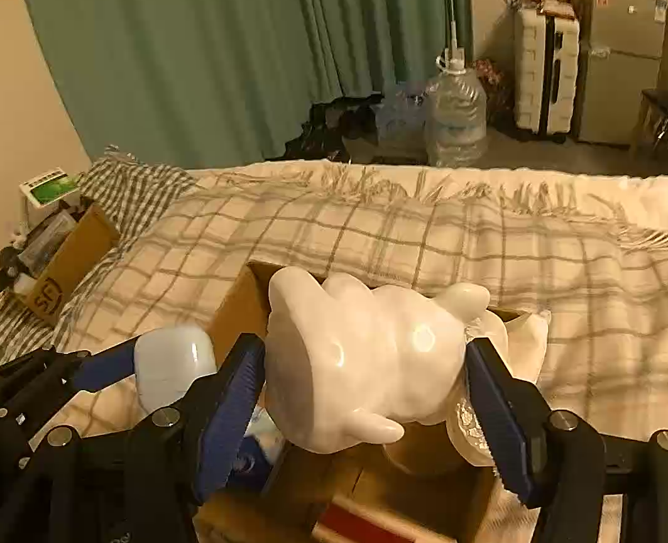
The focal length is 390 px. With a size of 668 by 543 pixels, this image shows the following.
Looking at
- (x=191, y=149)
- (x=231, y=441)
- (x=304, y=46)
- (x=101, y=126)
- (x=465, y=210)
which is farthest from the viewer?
(x=304, y=46)

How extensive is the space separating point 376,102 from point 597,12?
4.413ft

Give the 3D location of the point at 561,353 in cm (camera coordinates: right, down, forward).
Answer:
(19.1, 7.4, 28.4)

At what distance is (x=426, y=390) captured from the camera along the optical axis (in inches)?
3.96

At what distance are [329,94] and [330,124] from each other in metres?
0.32

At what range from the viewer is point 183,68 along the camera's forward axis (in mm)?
1093

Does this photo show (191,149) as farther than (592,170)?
No

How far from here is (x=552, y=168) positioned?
57.86 inches

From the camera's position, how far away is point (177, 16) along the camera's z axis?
0.99 metres

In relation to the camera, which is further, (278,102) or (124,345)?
(278,102)

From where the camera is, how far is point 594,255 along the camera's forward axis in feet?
1.12

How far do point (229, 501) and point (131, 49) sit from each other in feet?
3.68

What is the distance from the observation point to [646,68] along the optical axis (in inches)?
45.14

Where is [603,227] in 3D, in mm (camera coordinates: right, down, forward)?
(333, -49, 395)

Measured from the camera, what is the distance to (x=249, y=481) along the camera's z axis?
0.28 metres

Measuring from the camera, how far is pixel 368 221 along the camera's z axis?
0.45 meters

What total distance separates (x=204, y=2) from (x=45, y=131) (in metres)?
0.83

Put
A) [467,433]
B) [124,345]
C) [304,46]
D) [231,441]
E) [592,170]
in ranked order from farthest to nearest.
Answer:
[304,46], [592,170], [124,345], [467,433], [231,441]

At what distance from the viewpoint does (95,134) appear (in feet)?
2.73

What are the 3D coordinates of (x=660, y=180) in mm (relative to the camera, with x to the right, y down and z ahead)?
(563, -147, 482)

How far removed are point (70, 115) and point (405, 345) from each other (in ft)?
3.29

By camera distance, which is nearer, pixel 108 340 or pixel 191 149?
pixel 108 340

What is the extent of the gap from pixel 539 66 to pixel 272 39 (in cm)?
124.1
